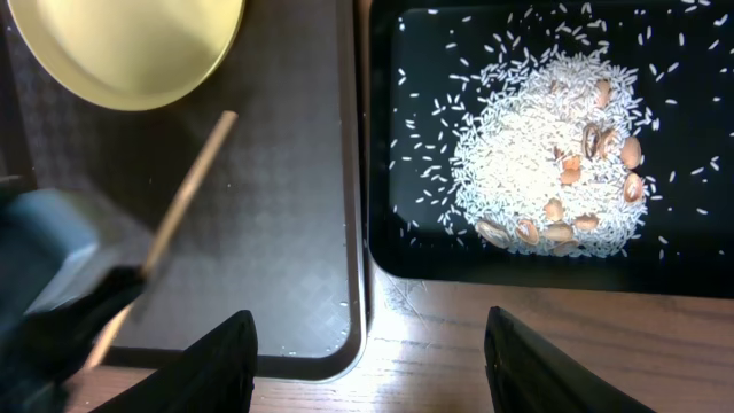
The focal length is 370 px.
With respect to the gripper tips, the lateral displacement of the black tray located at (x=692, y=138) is twenty-one centimetres to the right.
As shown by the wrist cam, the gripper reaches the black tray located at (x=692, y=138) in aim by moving up.
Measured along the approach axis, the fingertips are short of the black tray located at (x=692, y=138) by sixteen centimetres.
